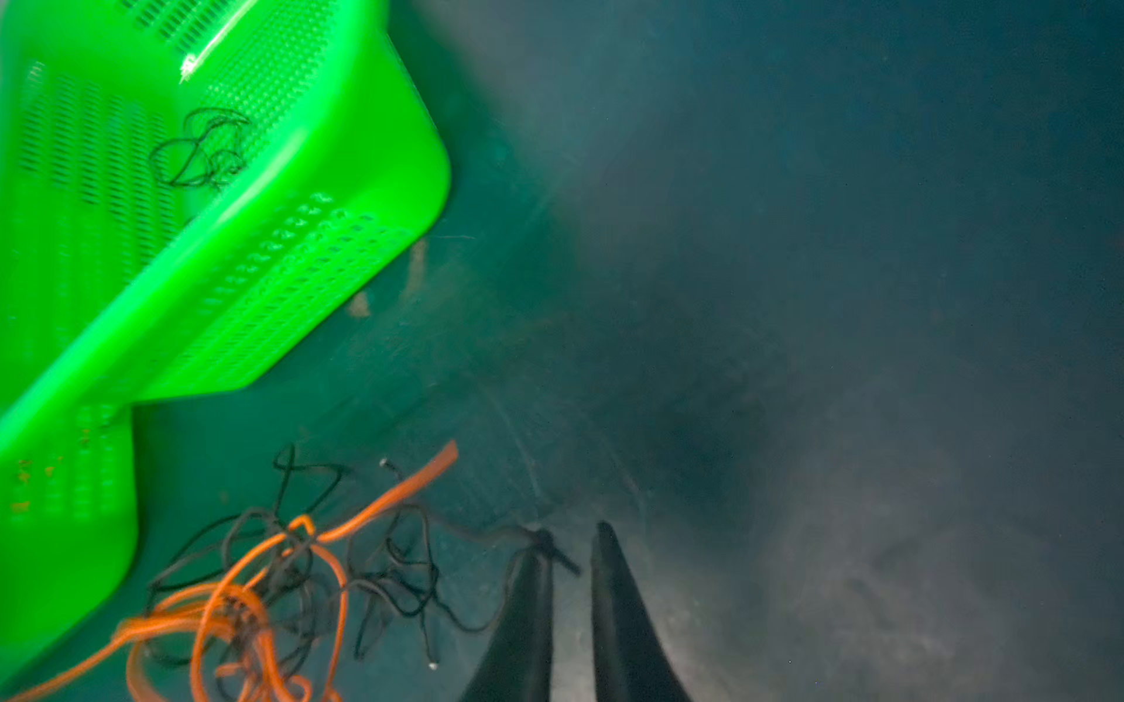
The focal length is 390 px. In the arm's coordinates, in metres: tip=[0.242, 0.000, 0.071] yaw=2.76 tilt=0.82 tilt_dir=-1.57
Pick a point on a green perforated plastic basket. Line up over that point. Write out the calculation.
Green perforated plastic basket: pixel (161, 286)
Where the gripper would land: (627, 516)
Offset right in the image ≈ -0.142 m
Offset up in the image ≈ 0.074 m
Image right, in the arm's axes = (cos(yaw), sin(yaw)) = (cos(2.76), sin(2.76)) = (-0.928, 0.372)
Image up, in the arm's axes = (-sin(yaw), cos(yaw)) = (-0.372, -0.928)
Move = offset right × image right + offset up × image up = -0.142 × (-0.928, 0.372) + 0.074 × (-0.372, -0.928) = (0.104, -0.121) m
New position = tip + move = (0.242, 0.000) + (0.104, -0.121) = (0.346, -0.121) m
Distance to move = √(0.104² + (-0.121)²) = 0.160 m
Already lined up (within 0.02 m)? 0.160 ≥ 0.02, so no
